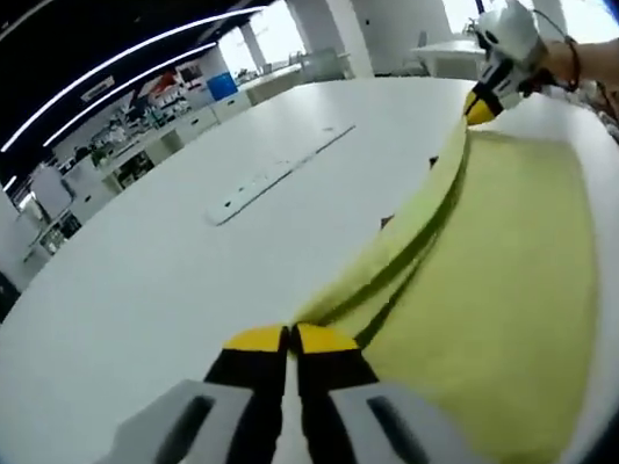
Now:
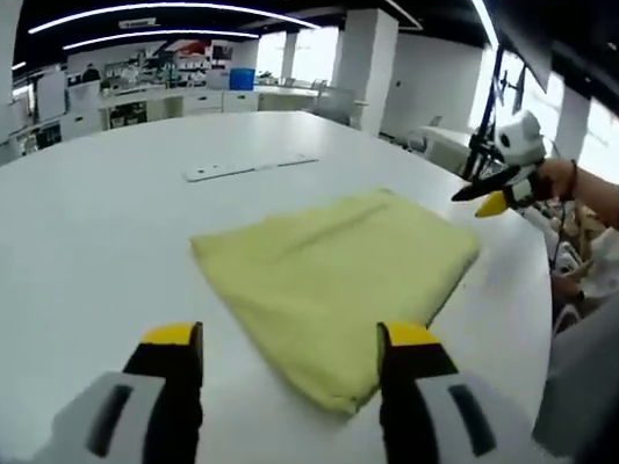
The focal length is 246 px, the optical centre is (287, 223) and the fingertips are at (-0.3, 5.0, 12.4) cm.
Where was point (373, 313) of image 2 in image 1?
[556, 315]
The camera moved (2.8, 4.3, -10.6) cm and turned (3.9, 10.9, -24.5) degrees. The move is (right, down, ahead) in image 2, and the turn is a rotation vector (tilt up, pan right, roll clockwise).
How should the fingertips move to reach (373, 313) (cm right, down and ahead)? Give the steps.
Same point in image 1: (556, 315)
Lens distortion: too large to triangulate
Depth ~ 19.9 cm
Right of the camera ~ 7.7 cm
Down from the camera ~ 8.1 cm
From the fingertips = (right, down, depth) - fingertips = (7.7, 8.1, 19.9) - (-0.3, 5.0, 12.4) = (8.0, 3.1, 7.5) cm
Would closing now pinch that exact spot? no
